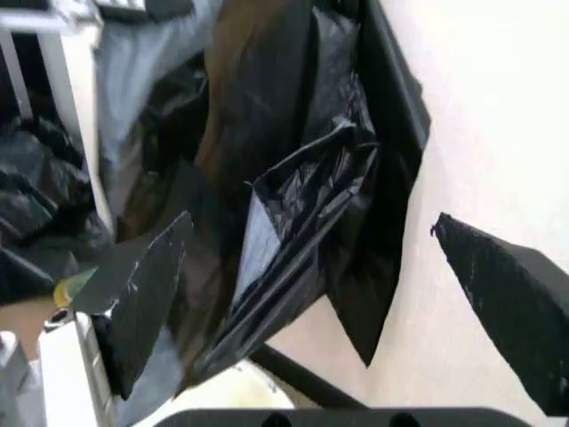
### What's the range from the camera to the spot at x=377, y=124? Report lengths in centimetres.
The spot at x=377, y=124 has a depth from the camera of 30.9 centimetres.

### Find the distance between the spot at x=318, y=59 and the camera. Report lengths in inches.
The range from the camera to the spot at x=318, y=59 is 12.0 inches.

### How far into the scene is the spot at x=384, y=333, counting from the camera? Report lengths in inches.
Along the camera's viewing axis, the spot at x=384, y=333 is 18.3 inches out.

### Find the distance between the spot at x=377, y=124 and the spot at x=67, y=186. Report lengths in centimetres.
The distance of the spot at x=377, y=124 from the spot at x=67, y=186 is about 83.5 centimetres.

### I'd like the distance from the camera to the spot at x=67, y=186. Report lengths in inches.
In camera coordinates, the spot at x=67, y=186 has a depth of 30.7 inches.

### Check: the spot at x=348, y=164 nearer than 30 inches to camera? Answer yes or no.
yes

